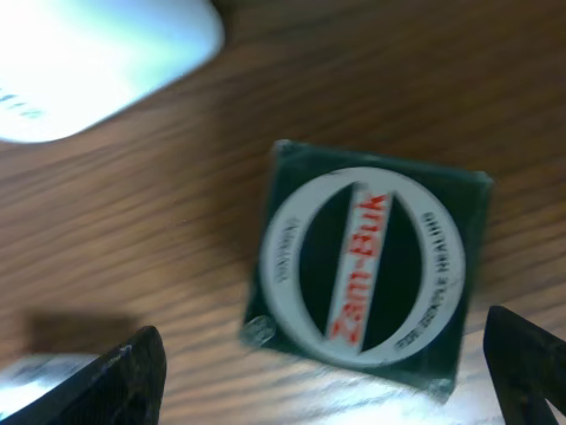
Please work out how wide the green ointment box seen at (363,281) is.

Probably around 5.8 cm.

